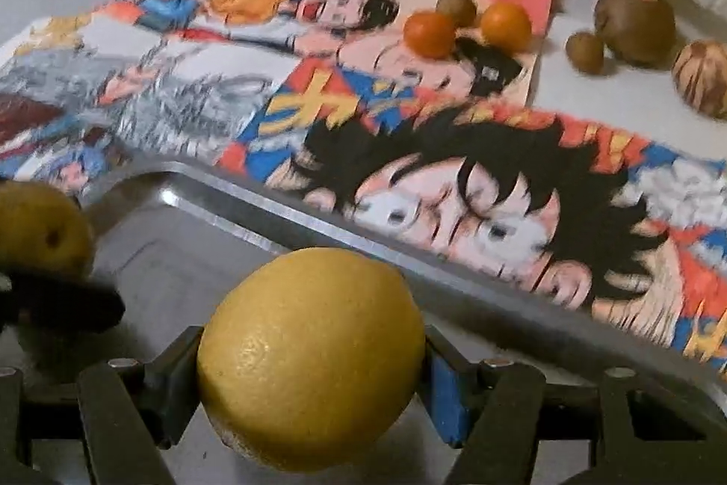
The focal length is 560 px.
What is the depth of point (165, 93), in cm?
34.2
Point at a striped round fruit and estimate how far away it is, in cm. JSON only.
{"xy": [709, 72], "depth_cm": 27.0}
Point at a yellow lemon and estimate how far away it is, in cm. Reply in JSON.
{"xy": [311, 355], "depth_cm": 11.0}
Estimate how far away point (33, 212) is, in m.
0.173
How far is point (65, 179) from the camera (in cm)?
28.1
